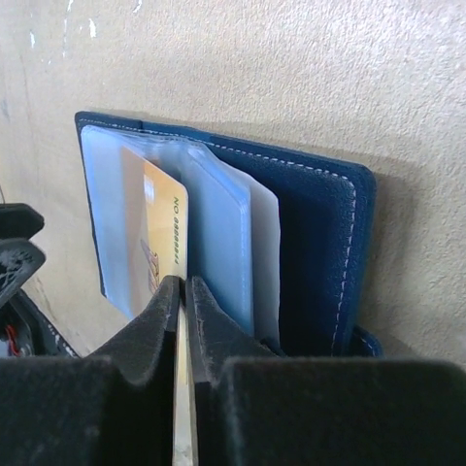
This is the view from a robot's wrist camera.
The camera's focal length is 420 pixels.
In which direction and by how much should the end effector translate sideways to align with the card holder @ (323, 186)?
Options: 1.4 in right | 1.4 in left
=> 1.4 in right
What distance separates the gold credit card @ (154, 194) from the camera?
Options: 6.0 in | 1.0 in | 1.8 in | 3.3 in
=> 6.0 in
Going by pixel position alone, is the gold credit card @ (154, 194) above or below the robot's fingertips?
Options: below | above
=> above
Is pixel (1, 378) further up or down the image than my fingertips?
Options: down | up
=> down
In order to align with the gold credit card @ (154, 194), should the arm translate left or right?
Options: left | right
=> left
